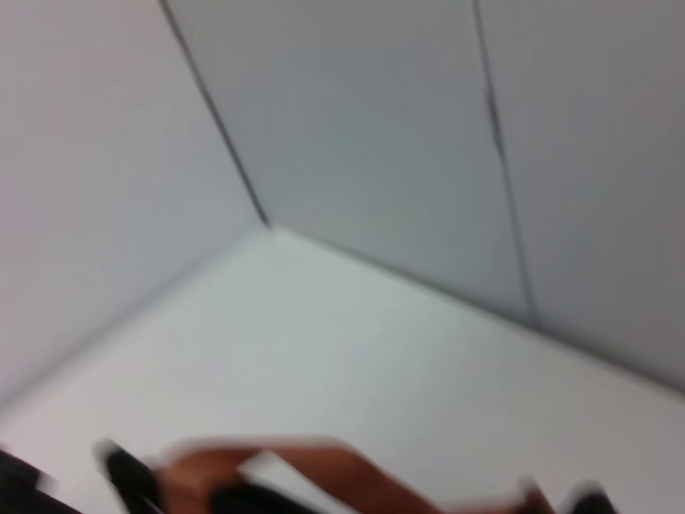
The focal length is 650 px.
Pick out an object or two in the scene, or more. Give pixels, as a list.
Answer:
- orange strap (340, 467)

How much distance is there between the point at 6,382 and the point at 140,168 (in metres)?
0.269

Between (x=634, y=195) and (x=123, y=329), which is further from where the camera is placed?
(x=123, y=329)

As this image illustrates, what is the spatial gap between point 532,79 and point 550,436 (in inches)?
9.87

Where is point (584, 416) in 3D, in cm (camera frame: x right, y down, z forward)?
(17.1, 11.5, 47.6)

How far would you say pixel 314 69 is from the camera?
0.562 metres

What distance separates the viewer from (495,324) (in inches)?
22.79

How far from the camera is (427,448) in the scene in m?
0.496

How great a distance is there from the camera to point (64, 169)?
67.3cm

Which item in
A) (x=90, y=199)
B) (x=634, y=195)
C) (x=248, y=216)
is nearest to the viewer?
(x=634, y=195)

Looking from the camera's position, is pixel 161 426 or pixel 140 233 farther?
pixel 140 233

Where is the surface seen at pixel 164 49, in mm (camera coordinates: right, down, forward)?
(-200, -224, 703)

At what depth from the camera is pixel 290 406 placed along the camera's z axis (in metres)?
0.578

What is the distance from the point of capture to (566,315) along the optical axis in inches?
20.11

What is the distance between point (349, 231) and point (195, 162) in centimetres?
21.4

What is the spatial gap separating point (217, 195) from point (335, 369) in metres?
0.305

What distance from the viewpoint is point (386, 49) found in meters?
0.475

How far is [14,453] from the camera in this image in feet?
2.111
